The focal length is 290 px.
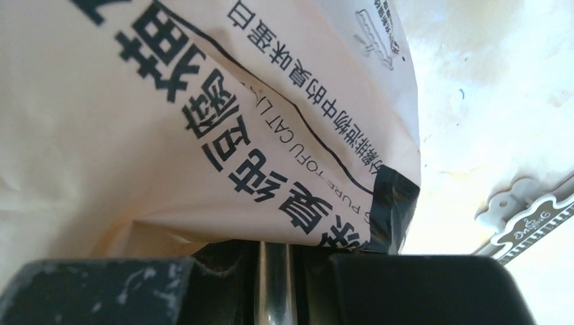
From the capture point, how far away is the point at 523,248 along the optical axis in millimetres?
206

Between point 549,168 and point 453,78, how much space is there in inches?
3.50

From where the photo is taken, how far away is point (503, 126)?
17.7 centimetres

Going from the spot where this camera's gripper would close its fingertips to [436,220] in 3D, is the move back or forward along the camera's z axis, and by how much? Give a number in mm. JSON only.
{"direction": "forward", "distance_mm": 65}

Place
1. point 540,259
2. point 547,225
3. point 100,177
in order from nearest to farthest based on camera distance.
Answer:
1. point 100,177
2. point 547,225
3. point 540,259

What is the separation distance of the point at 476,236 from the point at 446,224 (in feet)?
0.08

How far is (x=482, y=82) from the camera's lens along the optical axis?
6.62 inches

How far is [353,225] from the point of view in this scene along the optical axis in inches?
2.90

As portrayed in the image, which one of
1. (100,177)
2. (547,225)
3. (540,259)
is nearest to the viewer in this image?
(100,177)

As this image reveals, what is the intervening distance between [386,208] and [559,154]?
0.17 metres

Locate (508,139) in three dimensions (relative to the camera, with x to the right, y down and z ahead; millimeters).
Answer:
(138, -15, 180)

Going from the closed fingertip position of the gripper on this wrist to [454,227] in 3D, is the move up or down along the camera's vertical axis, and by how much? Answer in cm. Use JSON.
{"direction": "down", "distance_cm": 2.6}

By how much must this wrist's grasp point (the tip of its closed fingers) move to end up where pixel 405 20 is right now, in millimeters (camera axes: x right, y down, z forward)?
(69, -100, 11)

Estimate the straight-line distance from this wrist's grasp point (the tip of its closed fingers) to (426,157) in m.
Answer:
0.11

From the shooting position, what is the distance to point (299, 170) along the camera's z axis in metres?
0.07

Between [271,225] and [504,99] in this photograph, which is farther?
[504,99]

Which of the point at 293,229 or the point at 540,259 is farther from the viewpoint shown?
the point at 540,259

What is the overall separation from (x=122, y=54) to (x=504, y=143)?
211 mm

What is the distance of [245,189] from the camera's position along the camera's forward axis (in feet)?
0.22

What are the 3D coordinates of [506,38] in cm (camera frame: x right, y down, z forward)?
(11.9, -6.8, 15.7)

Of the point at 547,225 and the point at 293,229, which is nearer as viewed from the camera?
the point at 293,229

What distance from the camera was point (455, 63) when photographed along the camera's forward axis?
166mm

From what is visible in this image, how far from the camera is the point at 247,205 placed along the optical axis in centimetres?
6.9

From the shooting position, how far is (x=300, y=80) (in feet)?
0.23

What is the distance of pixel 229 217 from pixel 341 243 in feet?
0.09

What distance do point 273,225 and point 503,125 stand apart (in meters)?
0.18

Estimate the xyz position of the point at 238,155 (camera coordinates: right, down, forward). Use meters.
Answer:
(-0.011, -0.002, 0.067)
